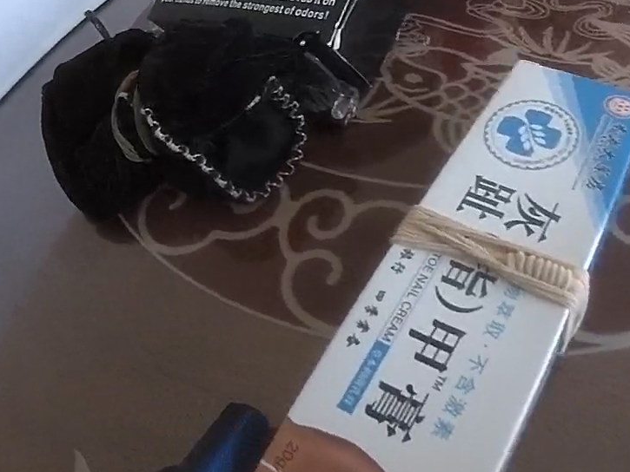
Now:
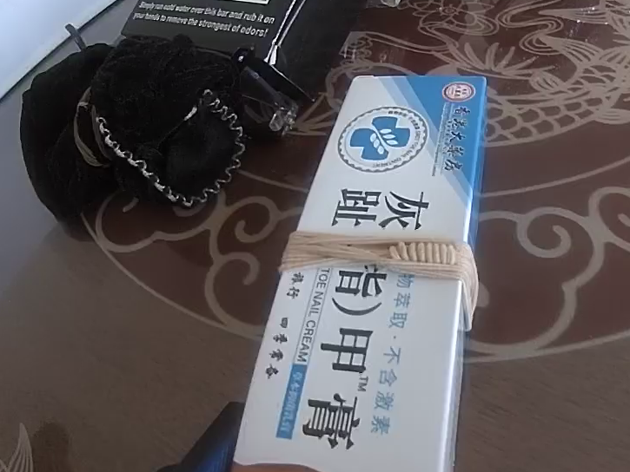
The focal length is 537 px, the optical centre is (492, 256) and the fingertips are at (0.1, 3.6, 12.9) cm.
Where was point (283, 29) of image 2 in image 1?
[346, 12]
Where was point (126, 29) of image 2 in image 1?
[156, 14]
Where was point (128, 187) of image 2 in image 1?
[174, 184]
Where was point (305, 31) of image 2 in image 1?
[365, 14]
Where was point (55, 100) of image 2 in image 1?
[83, 93]
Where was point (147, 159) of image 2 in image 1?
[204, 153]
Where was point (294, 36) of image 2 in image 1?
[355, 20]
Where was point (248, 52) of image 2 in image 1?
[313, 36]
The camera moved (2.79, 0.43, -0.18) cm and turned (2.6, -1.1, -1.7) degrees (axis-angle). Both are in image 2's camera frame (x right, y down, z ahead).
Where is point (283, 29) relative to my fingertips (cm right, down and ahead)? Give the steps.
Same point in image 1: (346, 12)
Lens distortion: too large to triangulate
Depth by eye ≈ 15.3 cm
Right of the camera ≈ -6.8 cm
Down from the camera ≈ -7.3 cm
From the fingertips = (right, down, depth) - fingertips = (-6.8, -7.3, 15.3) - (0.1, 3.6, 12.9) = (-6.9, -10.9, 2.4) cm
Between the fingers? no
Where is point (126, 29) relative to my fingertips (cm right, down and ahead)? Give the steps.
Same point in image 1: (156, 14)
Lens distortion: too large to triangulate
Depth by eye ≈ 17.4 cm
Right of the camera ≈ -15.6 cm
Down from the camera ≈ -9.7 cm
From the fingertips = (right, down, depth) - fingertips = (-15.6, -9.7, 17.4) - (0.1, 3.6, 12.9) = (-15.7, -13.3, 4.5) cm
Between the fingers? no
